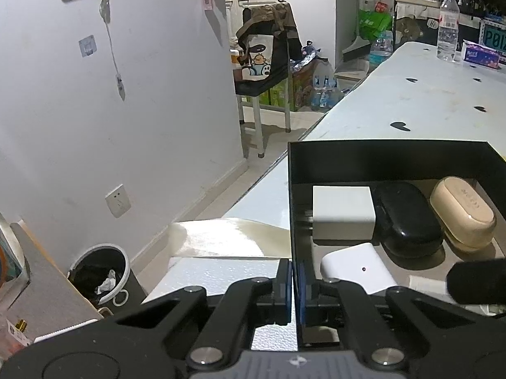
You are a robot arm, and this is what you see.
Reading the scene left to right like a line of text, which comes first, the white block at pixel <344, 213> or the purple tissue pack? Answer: the white block
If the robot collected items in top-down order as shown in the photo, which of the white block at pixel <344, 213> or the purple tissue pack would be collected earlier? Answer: the purple tissue pack
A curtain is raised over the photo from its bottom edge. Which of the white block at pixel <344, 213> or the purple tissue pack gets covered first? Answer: the white block
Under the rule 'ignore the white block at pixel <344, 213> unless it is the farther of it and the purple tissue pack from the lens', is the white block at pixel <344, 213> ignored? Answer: yes
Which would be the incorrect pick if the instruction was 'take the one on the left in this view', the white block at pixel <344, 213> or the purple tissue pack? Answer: the purple tissue pack
